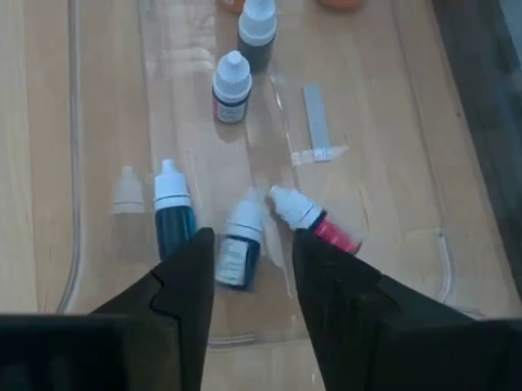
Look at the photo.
Tapping the white cap at 172,196 on its right edge sends it which way, toward the centre or away from the centre of the image?
Away from the centre.
Claim one: the bottle at 298,210 sits left of the white cap at 172,196. Claim two: the bottle at 298,210 sits right of the white cap at 172,196. Which claim is true, the first claim or the second claim?
The second claim.
